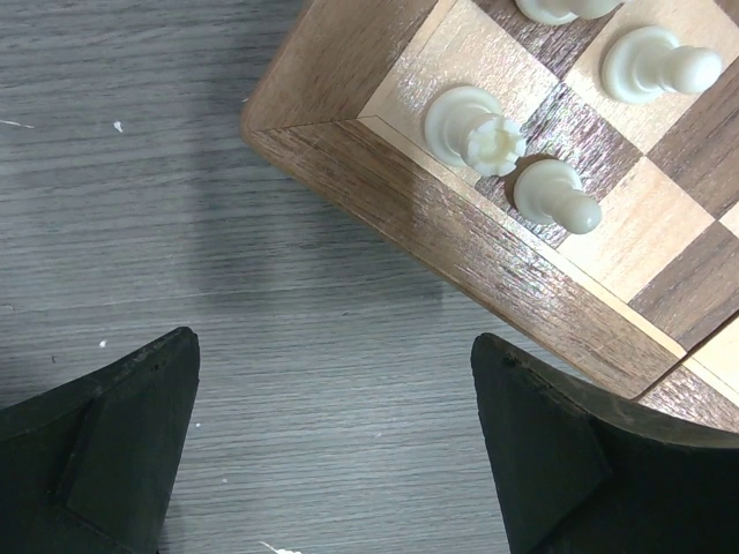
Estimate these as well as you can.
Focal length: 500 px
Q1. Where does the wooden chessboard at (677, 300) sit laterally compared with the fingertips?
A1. I'd say 0.097 metres to the right.

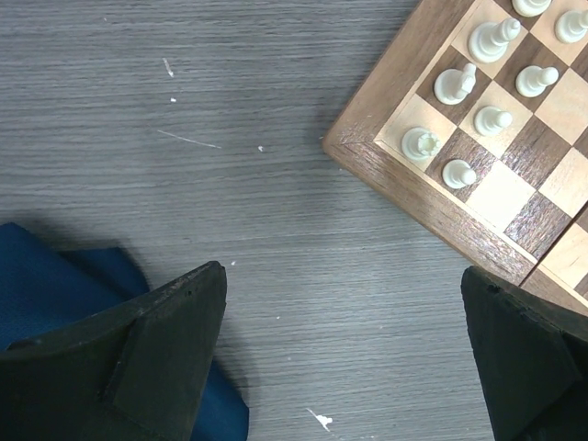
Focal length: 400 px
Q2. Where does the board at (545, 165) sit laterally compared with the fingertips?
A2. I'd say 0.113 metres to the right.

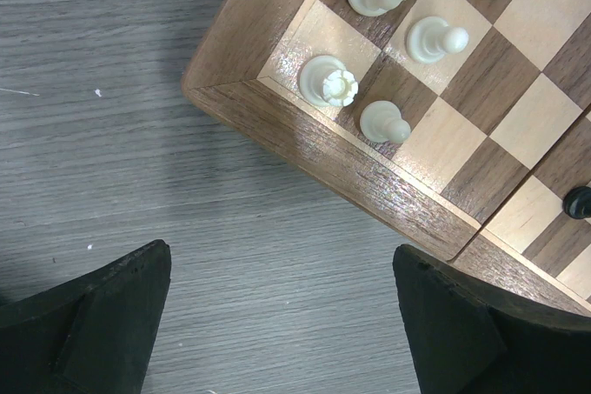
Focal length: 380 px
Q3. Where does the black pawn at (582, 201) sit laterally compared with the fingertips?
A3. I'd say 0.135 metres to the right.

